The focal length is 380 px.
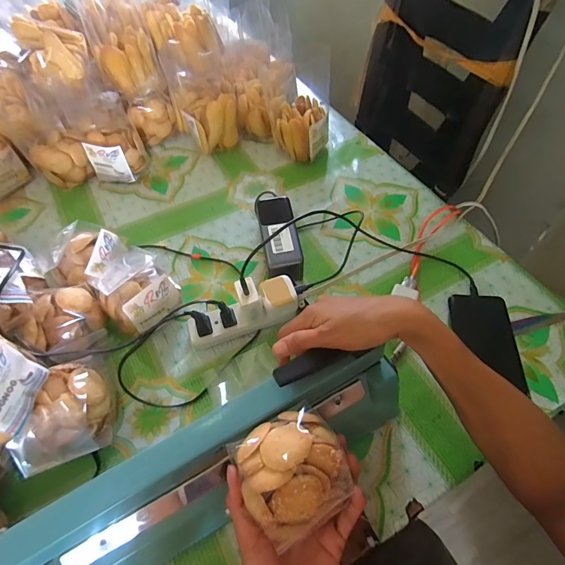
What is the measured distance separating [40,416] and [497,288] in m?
0.60

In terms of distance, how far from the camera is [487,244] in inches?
23.27

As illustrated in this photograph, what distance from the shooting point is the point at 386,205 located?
2.119 ft

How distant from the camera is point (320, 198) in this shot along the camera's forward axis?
656 millimetres

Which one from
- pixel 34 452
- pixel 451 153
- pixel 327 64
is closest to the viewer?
pixel 34 452

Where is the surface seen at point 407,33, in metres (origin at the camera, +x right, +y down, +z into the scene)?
(0.252, -0.503, 0.758)

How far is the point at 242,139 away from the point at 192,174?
0.430ft

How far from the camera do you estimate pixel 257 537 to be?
0.31 m

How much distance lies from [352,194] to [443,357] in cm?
40.6

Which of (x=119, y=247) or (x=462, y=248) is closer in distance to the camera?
(x=119, y=247)

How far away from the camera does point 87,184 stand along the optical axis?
688 mm

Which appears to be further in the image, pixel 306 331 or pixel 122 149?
pixel 122 149

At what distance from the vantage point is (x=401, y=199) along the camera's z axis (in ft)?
2.13

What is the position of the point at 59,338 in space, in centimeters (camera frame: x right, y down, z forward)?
(-27.0, 6.8, 45.5)

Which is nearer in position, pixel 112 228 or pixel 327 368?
pixel 327 368

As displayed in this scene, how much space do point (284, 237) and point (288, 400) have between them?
256mm

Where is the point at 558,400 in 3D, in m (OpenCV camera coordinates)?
(0.329, 0.141, 0.448)

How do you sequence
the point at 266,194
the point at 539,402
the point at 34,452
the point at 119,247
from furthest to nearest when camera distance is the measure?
the point at 266,194, the point at 119,247, the point at 539,402, the point at 34,452

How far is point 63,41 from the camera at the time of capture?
593mm

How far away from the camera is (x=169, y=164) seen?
71.7 centimetres

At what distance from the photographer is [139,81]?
2.135 feet

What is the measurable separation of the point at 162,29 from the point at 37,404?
2.038 feet

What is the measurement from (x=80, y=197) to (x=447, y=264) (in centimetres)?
63.4
